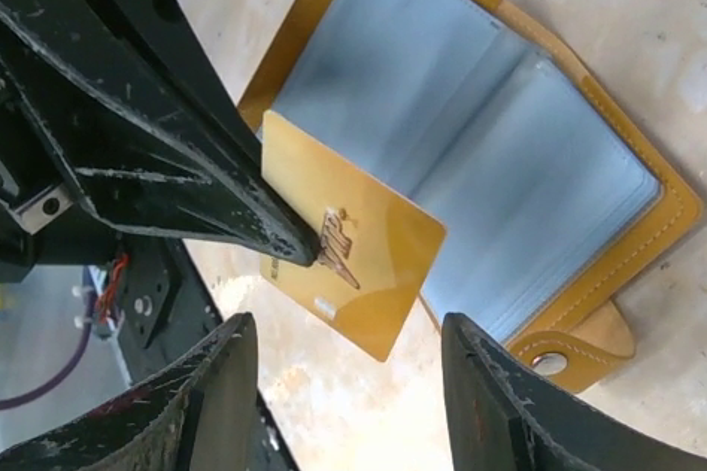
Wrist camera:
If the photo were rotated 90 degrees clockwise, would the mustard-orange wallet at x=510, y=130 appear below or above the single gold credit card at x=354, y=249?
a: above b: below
b
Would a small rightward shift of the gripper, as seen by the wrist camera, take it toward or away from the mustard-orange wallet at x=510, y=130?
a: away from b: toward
b
